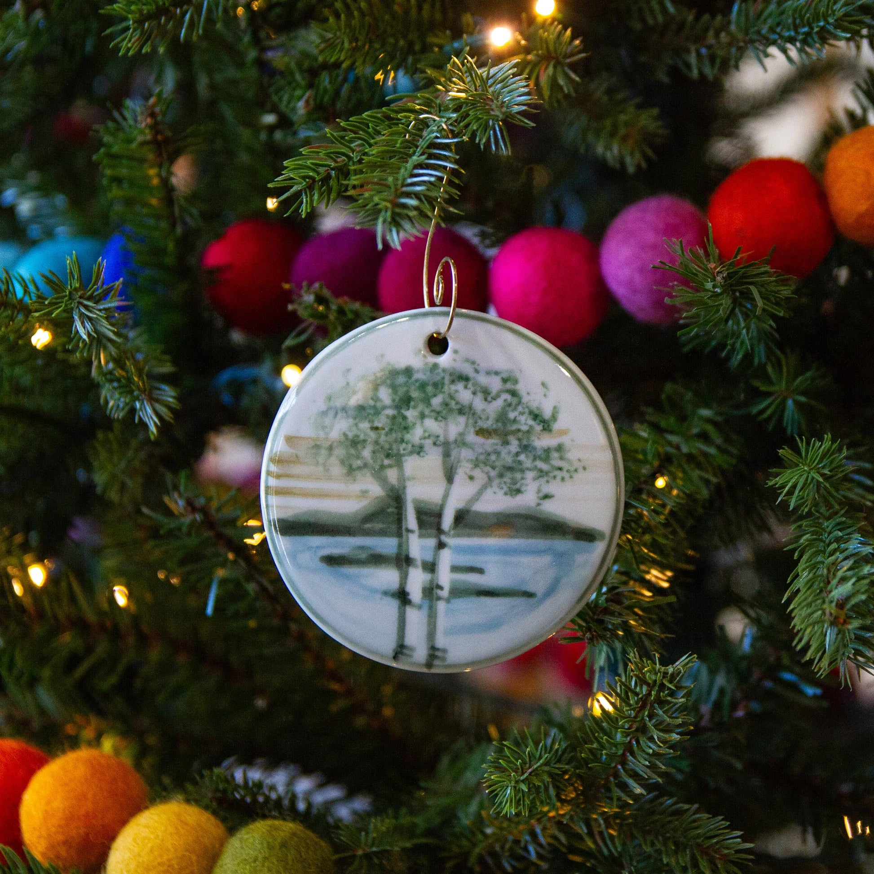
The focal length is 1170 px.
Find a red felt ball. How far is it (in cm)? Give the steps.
Pixel: (773, 215)
Endpoints: (717, 188), (831, 243)
Span in pixels = √((831 - 717)² + (243 - 188)²) = 127 px
Real span ≈ 2.6 cm
Depth = focal length · real span / span in pixels = 1170 · 2.6 / 127 = 24.0 cm
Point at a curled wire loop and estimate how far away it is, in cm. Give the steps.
Pixel: (439, 283)
Endpoints: (434, 216), (446, 336)
Span in pixels = √((446 - 434)² + (336 - 216)²) = 121 px
Real span ≈ 2.5 cm
Depth = focal length · real span / span in pixels = 1170 · 2.5 / 121 = 24.2 cm
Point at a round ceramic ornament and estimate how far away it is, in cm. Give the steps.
Pixel: (442, 491)
Endpoints: (277, 565), (605, 412)
Span in pixels = √((605 - 277)² + (565 - 412)²) = 362 px
Real span ≈ 7.2 cm
Depth = focal length · real span / span in pixels = 1170 · 7.2 / 362 = 23.3 cm
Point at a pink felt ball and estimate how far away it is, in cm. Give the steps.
Pixel: (647, 251)
Endpoints: (628, 312), (669, 194)
Span in pixels = √((669 - 628)² + (312 - 194)²) = 125 px
Real span ≈ 2.7 cm
Depth = focal length · real span / span in pixels = 1170 · 2.7 / 125 = 25.3 cm
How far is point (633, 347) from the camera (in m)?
0.290
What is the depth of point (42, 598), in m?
0.286
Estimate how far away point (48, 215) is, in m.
0.355
